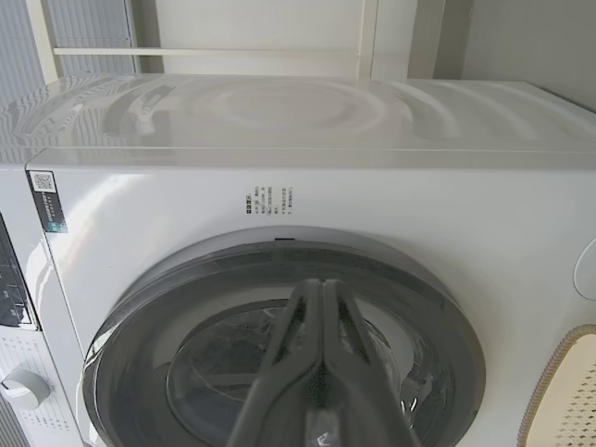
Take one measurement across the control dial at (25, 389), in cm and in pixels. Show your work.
Actual size ≈ 5.4 cm
Edge pixels: (8, 373), (40, 404)
Size in pixels = √((40 − 8)² + (404 − 373)²) = 45 px
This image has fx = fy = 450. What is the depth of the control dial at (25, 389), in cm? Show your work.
Depth = focal length × actual size / size in pixels = 450 × 5.4 / 45 = 54.0 cm
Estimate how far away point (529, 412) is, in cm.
55.1
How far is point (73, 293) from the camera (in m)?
0.470
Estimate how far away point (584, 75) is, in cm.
65.9
